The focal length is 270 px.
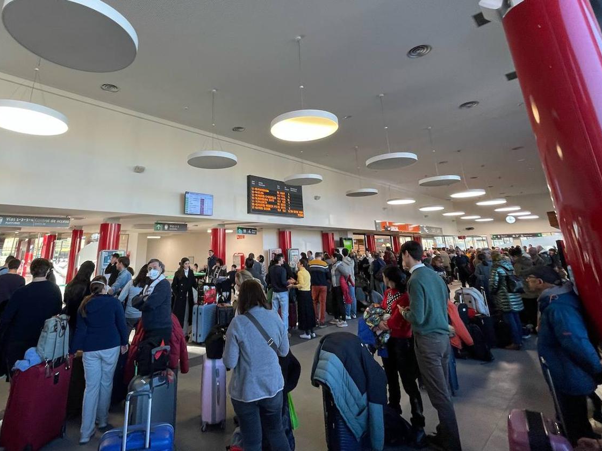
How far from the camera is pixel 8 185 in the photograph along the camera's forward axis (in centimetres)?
472

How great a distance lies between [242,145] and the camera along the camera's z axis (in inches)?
334

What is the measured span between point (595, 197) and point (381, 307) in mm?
1896

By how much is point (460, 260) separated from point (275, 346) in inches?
378

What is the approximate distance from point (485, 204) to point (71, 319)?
14.6m

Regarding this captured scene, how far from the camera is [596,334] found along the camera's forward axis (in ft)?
4.08

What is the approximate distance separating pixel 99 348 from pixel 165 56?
4669 mm

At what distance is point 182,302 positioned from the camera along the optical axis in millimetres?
5451

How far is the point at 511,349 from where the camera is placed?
437cm

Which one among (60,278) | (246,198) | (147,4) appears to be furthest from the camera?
(60,278)

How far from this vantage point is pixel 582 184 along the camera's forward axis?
3.54 ft

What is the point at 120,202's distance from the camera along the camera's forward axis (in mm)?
5904

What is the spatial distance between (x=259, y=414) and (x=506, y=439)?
2111mm

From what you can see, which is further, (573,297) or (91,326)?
(91,326)

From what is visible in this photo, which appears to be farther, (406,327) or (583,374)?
(406,327)

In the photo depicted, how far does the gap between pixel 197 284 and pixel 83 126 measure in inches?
163

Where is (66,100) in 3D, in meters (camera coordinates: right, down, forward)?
(-4.89, -2.61, 5.53)

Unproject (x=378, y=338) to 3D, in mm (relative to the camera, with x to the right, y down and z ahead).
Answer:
(713, 1041, 2464)

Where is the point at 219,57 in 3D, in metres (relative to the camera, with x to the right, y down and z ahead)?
(-1.46, -3.01, 4.77)

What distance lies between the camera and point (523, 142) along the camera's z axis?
946 centimetres

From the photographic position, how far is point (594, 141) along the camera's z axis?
1.05m

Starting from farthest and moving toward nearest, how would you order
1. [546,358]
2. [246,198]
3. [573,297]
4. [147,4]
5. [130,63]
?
1. [246,198]
2. [147,4]
3. [130,63]
4. [546,358]
5. [573,297]

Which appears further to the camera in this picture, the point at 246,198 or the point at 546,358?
the point at 246,198
